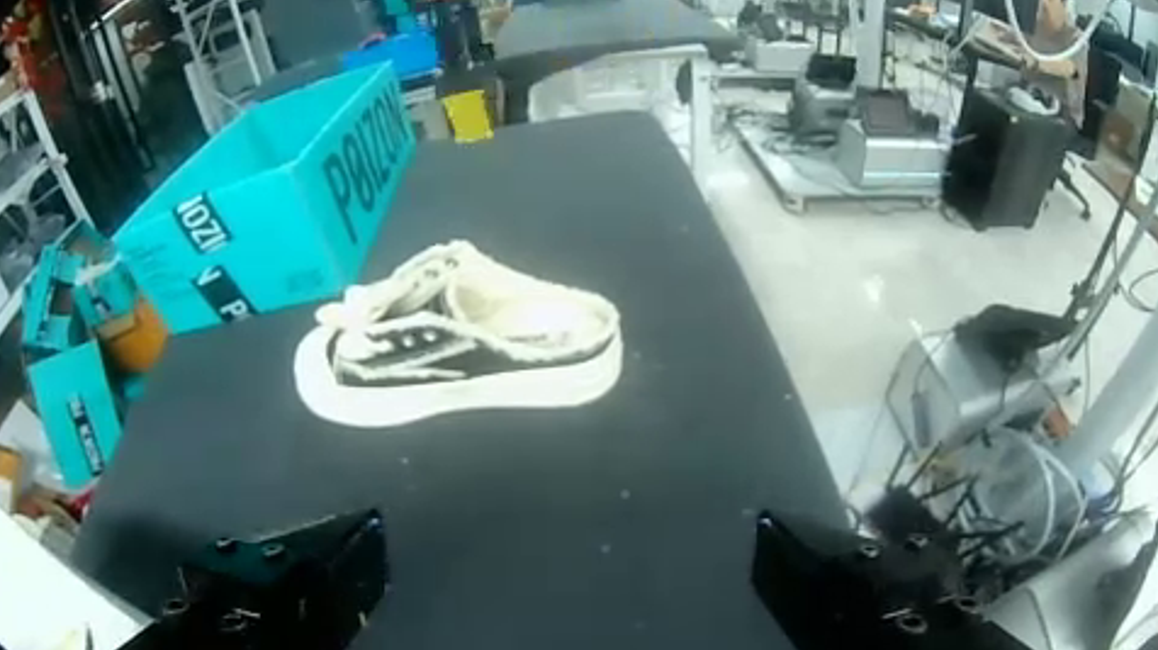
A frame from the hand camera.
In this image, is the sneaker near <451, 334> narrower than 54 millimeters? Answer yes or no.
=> No
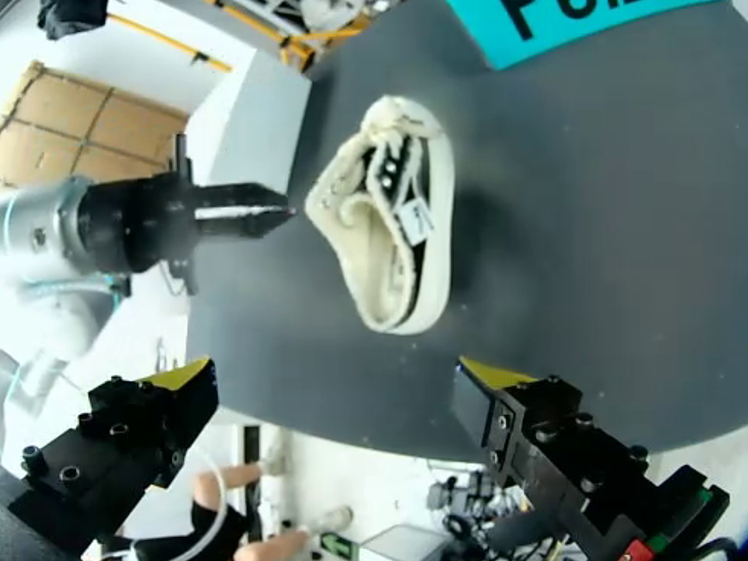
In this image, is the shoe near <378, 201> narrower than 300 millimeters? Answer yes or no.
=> Yes
